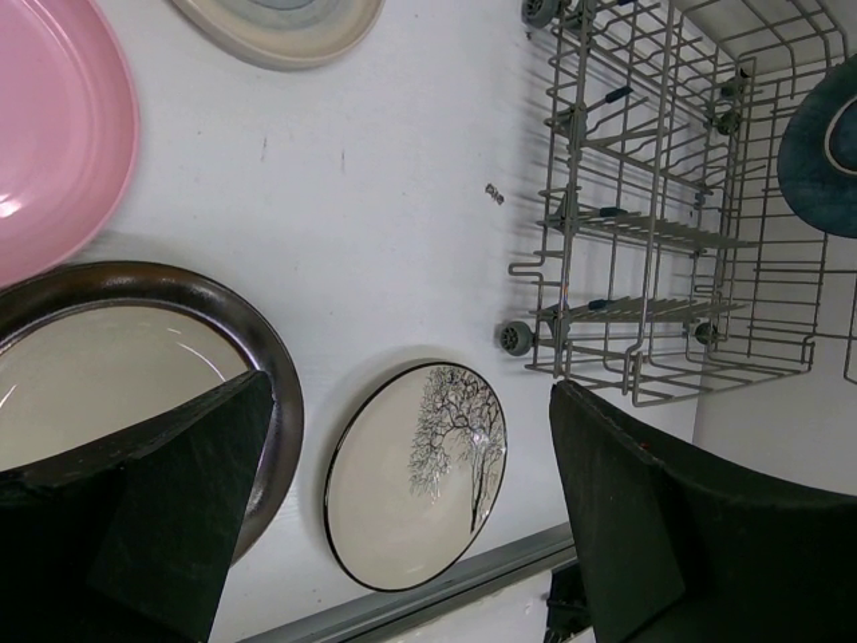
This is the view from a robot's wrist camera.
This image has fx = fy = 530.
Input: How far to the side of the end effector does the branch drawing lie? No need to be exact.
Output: Right: 4 cm.
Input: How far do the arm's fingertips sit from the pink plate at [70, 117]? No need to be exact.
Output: 28 cm.
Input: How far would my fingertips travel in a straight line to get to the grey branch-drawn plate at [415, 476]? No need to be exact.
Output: 37 cm.
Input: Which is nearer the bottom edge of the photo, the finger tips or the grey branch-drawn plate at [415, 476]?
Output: The grey branch-drawn plate at [415, 476].
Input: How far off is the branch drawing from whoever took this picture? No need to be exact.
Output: 52 cm.
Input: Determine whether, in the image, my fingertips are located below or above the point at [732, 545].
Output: Above.
